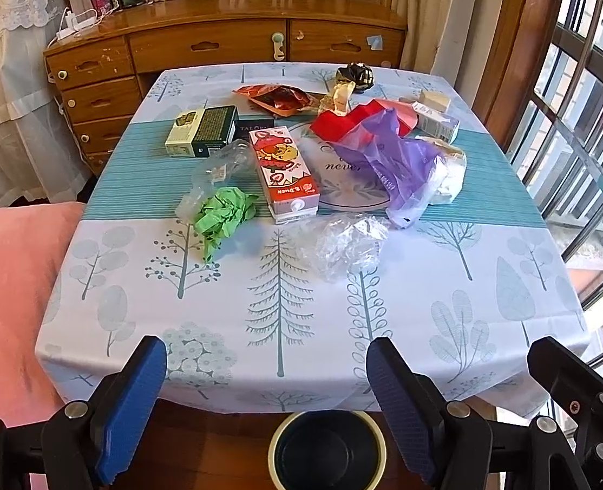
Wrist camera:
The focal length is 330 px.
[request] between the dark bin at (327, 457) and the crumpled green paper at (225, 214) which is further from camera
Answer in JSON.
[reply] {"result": "dark bin"}
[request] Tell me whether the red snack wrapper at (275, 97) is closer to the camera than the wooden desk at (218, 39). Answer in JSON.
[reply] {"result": true}
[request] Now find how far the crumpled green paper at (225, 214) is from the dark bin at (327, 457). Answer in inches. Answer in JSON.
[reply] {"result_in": 27.3}
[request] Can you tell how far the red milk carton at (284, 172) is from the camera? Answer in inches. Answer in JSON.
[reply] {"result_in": 13.3}
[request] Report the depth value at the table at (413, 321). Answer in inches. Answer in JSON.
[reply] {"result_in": 10.9}
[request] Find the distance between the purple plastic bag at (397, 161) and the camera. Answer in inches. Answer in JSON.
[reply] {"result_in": 11.6}
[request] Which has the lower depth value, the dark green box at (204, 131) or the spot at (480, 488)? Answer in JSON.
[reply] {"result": "spot at (480, 488)"}
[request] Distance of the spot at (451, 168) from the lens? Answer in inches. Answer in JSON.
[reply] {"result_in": 12.8}
